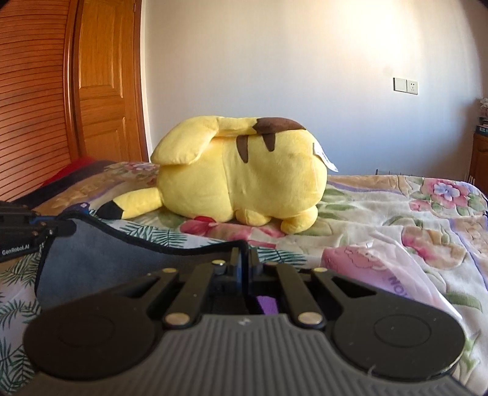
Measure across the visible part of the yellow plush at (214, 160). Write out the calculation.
Real size ≈ 21.5 cm
Endpoints: (210, 217), (218, 116)
Apparent size = √((218 - 210)² + (217 - 116)²) = 101 px
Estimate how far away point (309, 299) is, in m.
0.064
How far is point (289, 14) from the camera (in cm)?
104.7
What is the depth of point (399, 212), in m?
0.463
